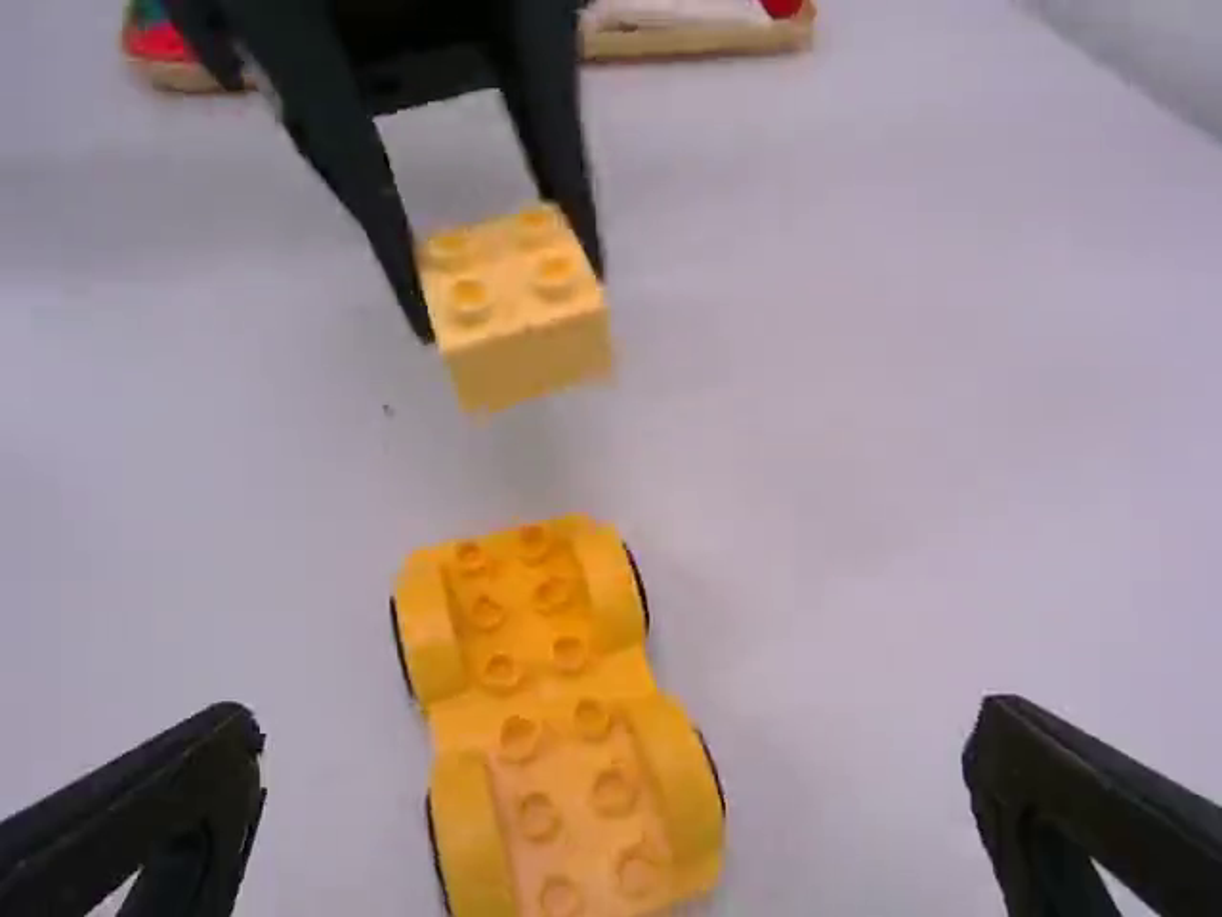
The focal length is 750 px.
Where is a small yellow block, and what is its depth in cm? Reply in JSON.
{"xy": [510, 285], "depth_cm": 14.1}
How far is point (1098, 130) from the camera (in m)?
0.394
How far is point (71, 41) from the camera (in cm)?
40.8
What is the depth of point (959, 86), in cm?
41.9
